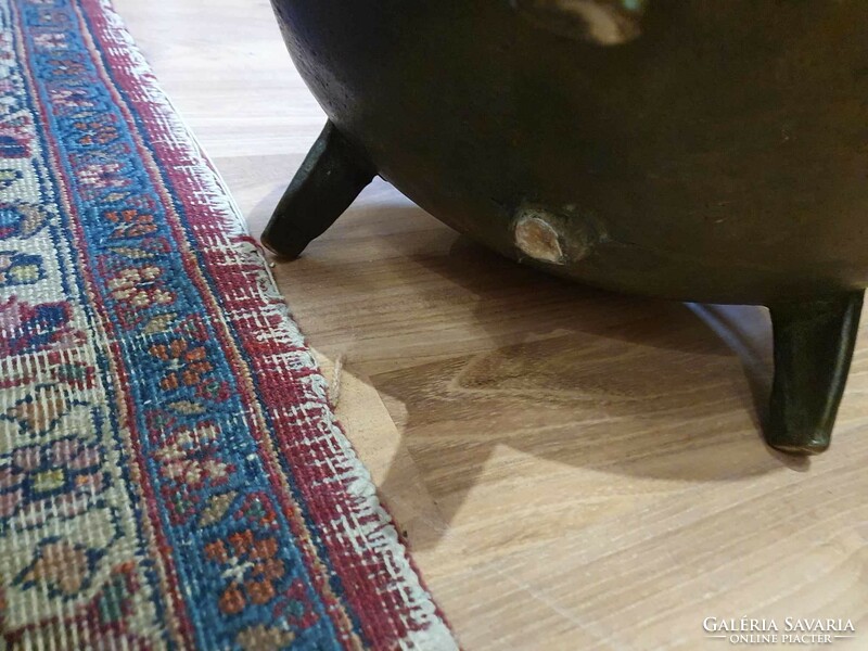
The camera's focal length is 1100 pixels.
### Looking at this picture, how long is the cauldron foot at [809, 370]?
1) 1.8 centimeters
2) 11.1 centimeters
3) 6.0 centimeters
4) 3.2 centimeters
3)

